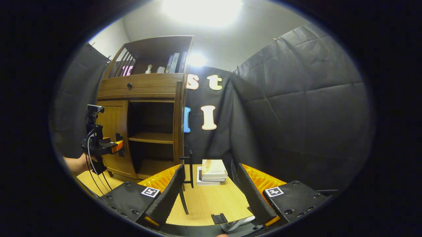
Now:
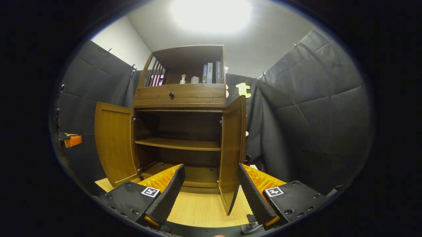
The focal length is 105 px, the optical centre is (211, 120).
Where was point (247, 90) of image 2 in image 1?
[218, 82]
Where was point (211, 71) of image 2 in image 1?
[175, 61]
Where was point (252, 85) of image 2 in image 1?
[224, 78]
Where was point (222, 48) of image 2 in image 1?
[191, 38]
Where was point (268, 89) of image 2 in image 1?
[240, 82]
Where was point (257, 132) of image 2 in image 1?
[226, 125]
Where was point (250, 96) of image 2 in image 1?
[220, 89]
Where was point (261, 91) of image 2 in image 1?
[233, 84]
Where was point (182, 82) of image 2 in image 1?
[147, 72]
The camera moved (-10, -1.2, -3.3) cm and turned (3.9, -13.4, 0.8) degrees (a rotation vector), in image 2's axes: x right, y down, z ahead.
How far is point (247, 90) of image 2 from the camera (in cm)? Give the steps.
Same point in image 1: (218, 82)
Lens distortion: too large to triangulate
Depth by eye ≈ 132.6 cm
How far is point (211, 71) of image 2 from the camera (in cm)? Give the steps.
Same point in image 1: (175, 61)
Lens distortion: too large to triangulate
Depth by eye ≈ 67.5 cm
